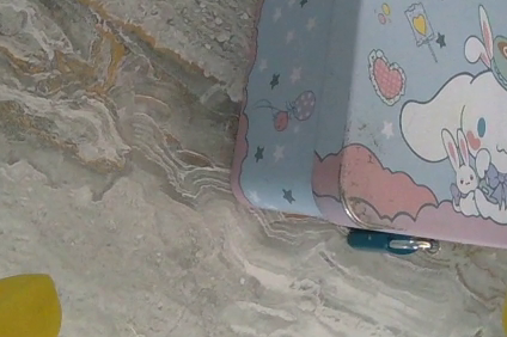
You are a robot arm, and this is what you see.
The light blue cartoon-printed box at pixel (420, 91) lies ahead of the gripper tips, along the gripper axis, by 3.5 in.
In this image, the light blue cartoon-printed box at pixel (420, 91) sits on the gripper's right.
